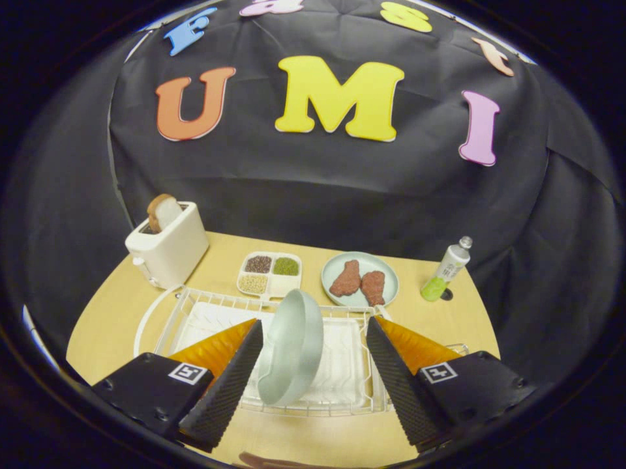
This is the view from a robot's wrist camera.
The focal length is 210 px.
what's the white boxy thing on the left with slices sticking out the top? It's a toy-like toaster with bread in it.
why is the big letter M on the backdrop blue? The big M is actually yellow, not blue.
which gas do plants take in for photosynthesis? Carbon dioxide
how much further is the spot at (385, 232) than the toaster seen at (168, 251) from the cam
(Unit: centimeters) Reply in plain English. That's about 29.6 cm.
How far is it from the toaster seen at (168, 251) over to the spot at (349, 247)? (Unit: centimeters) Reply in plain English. I get 57.9 cm.
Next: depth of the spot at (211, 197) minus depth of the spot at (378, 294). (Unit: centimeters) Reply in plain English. by 19.7 cm
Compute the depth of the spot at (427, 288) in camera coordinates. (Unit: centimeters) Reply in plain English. The depth is 46.5 cm.
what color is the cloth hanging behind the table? The cloth is black.
